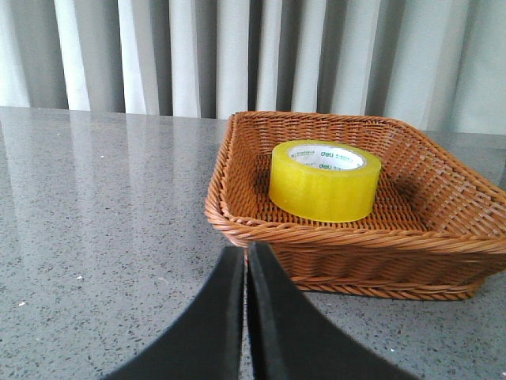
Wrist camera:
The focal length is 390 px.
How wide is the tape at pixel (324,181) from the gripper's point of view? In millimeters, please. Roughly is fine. 105
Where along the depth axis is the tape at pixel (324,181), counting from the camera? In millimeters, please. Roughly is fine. 355
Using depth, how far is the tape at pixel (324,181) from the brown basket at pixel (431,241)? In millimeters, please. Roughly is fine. 124
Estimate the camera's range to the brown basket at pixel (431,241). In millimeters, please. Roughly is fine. 245
